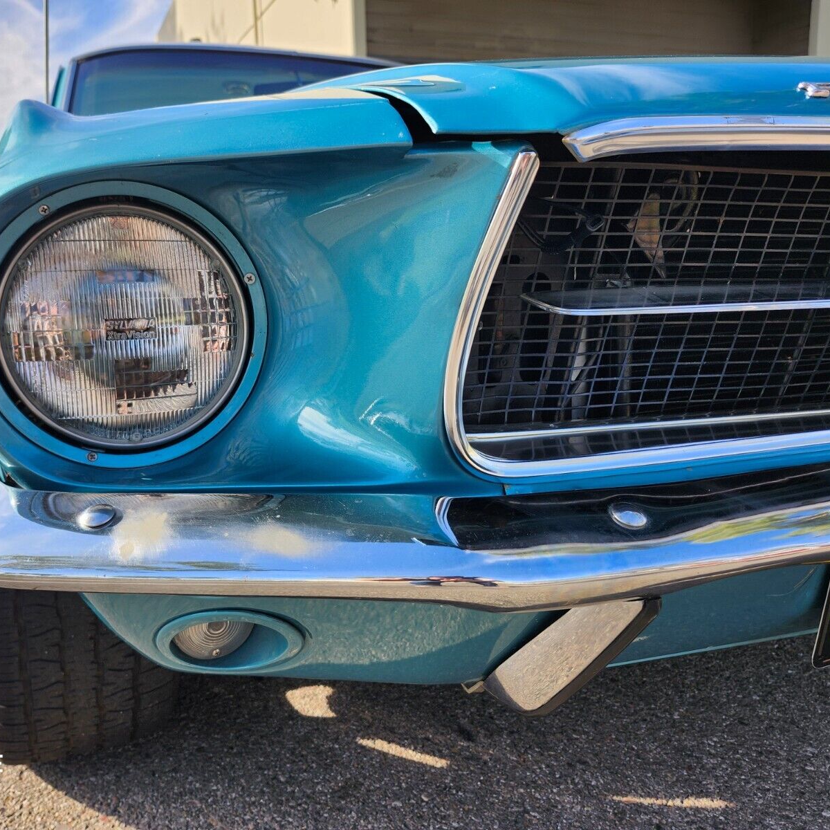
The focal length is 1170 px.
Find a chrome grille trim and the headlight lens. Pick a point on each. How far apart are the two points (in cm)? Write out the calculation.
Chrome grille trim: pixel (478, 298), depth ≈ 83.7 cm
Headlight lens: pixel (122, 328), depth ≈ 85.8 cm
Gap across the image ≈ 26.0 cm
Depth gap = 85.8 − 83.7 = 2.1 cm
Total distance = √(gap across the image² + depth gap²) = √(26.0² + 2.1²) = 26.1 cm
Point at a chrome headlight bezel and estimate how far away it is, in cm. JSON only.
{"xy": [156, 215], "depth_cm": 83.9}
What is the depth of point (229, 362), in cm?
87.4
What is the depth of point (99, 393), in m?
0.866
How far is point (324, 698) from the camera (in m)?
1.138
